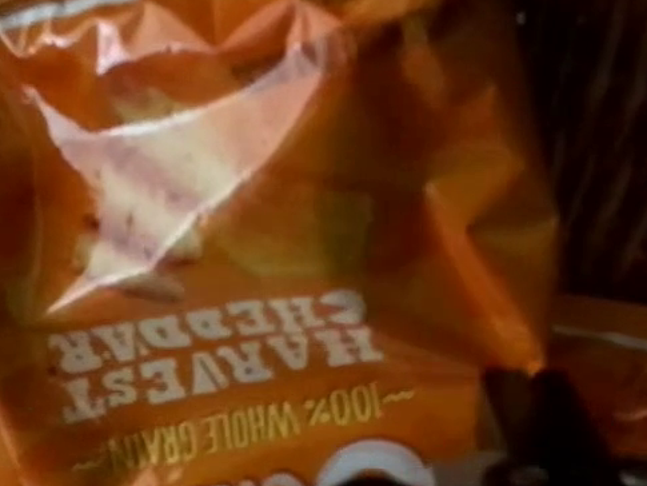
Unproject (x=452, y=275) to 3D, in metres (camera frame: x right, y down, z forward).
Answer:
(0.021, 0.005, 0.159)

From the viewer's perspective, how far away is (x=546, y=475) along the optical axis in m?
0.125

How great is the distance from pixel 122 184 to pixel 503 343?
2.67 inches

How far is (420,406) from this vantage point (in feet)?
0.532

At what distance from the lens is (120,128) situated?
159mm

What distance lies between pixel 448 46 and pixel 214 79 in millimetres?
36

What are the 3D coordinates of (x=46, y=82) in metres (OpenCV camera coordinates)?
(-0.044, -0.025, 0.161)

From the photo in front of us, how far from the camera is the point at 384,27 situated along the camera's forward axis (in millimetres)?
145

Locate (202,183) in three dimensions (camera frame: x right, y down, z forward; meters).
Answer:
(-0.019, -0.009, 0.156)

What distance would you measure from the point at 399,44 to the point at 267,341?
0.172ft

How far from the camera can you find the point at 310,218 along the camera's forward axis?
0.504 ft

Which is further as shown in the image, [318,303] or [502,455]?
[318,303]

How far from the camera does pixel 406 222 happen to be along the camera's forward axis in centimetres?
15.7

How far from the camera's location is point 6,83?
164 mm

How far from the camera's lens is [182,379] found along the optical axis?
0.552 feet

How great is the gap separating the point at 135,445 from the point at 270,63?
0.235ft

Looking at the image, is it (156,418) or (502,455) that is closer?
(502,455)

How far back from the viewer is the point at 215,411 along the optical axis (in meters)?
0.168

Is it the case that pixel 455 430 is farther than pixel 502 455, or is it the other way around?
pixel 455 430

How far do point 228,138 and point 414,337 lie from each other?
0.143ft

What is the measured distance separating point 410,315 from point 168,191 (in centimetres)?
4.4
